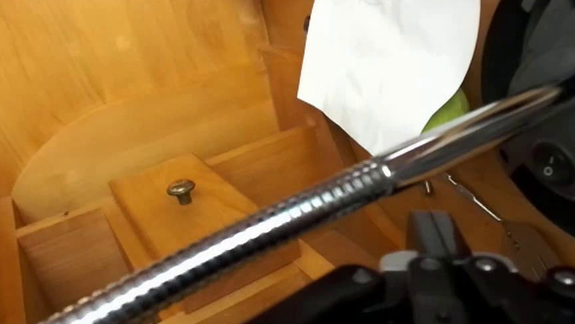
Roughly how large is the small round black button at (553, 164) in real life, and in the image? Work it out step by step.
Physical size ≈ 2.1 cm
Endpoints: (547, 142), (559, 185)
Size in the image = √((559 − 547)² + (185 − 142)²) = 45 px
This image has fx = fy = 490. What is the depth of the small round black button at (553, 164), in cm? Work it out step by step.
Distance from the camera = focal length × physical size ÷ size in the image = 490 × 2.1 ÷ 45 = 22.9 cm
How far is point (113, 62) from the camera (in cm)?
52.0
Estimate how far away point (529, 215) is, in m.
0.360
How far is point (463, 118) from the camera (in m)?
0.159
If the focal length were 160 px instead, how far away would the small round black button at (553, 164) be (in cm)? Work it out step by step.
Distance from the camera = focal length × physical size ÷ size in the image = 160 × 2.1 ÷ 45 = 7.5 cm
